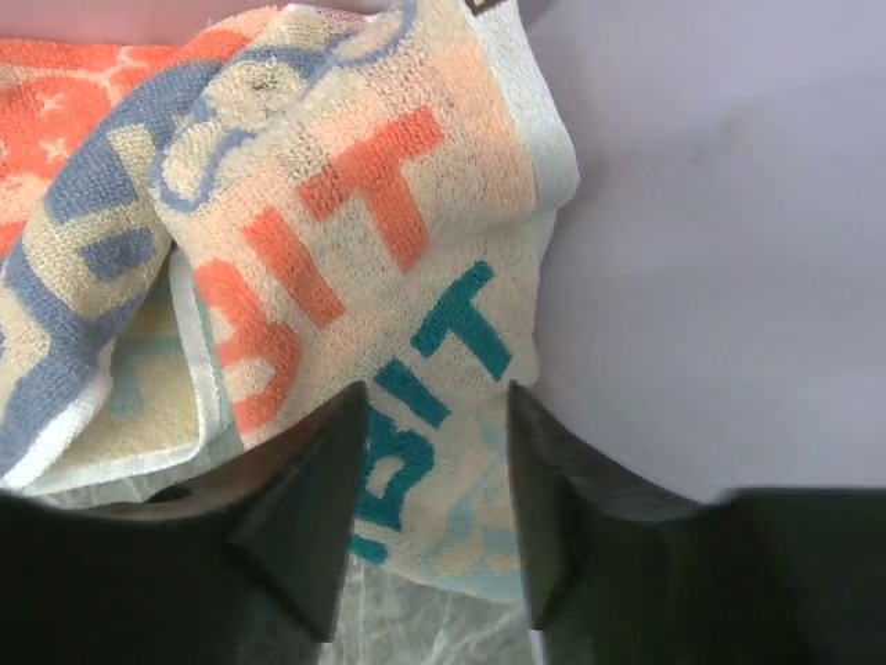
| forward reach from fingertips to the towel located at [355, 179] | 2.3 centimeters. |
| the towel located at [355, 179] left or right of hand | Left. |
